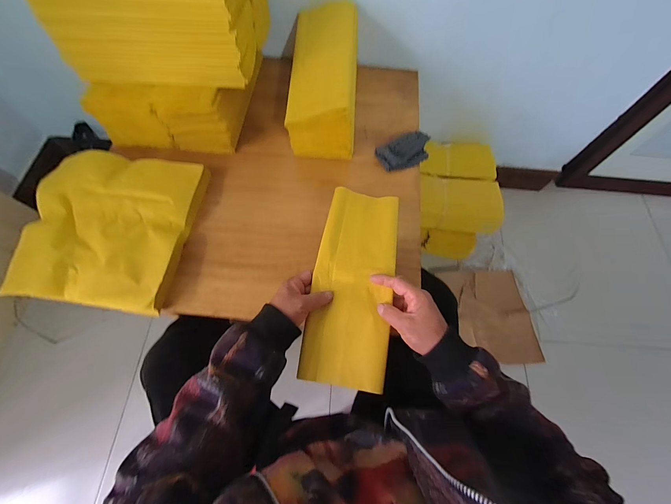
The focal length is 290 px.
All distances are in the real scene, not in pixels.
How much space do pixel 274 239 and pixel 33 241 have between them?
403 mm

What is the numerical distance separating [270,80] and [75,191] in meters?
0.471

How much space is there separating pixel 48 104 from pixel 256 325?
130.1cm

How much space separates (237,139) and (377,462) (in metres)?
0.615

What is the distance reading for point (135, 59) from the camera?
51.0cm

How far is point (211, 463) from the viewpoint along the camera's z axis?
29.4 centimetres

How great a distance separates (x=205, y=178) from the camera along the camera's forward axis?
1.890 ft

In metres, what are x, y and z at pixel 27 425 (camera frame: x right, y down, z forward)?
(-0.940, 0.529, 0.888)

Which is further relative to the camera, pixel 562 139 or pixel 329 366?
pixel 562 139

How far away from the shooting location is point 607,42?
0.785 m

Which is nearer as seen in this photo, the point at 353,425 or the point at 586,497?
the point at 586,497

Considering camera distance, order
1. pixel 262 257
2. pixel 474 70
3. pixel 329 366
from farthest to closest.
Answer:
1. pixel 474 70
2. pixel 262 257
3. pixel 329 366

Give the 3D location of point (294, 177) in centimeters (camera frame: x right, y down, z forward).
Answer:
(-8.8, -16.1, 62.7)

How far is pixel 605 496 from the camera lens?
0.913 feet

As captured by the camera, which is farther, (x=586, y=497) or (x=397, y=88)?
(x=397, y=88)

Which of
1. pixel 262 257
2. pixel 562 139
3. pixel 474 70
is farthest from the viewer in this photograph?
pixel 474 70

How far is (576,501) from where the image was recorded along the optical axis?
0.261 metres

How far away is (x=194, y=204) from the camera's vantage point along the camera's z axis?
552mm

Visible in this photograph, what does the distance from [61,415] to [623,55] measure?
196.2 centimetres

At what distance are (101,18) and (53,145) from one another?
0.940 meters

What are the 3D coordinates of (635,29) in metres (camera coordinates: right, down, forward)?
(0.752, -0.558, 0.730)

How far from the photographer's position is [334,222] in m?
0.481

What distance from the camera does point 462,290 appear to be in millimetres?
969
